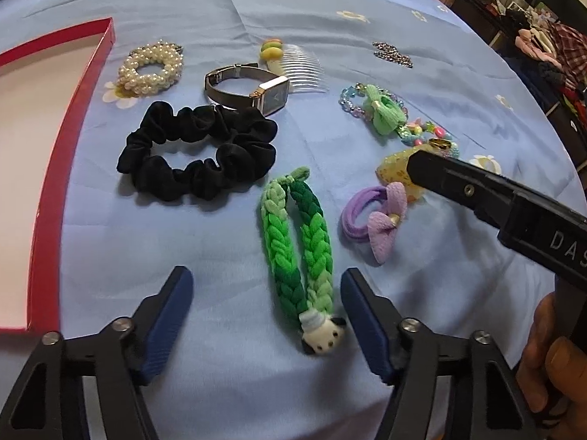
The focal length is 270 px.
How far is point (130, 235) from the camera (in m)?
0.126
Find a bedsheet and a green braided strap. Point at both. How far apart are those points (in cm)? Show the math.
Bedsheet: at (239, 403), depth ≈ 9.3 cm
Green braided strap: at (296, 300), depth ≈ 11.2 cm
Offset across the image ≈ 5.2 cm
Depth offset = 11.2 − 9.3 = 1.9 cm
Straight-line distance = √(offset across the image² + depth offset²) = √(5.2² + 1.9²) = 5.5 cm
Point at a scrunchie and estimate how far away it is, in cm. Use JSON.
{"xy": [246, 155], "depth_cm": 14.2}
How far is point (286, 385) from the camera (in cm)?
9.9
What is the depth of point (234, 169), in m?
0.142
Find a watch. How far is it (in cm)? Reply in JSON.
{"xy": [270, 96], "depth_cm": 17.8}
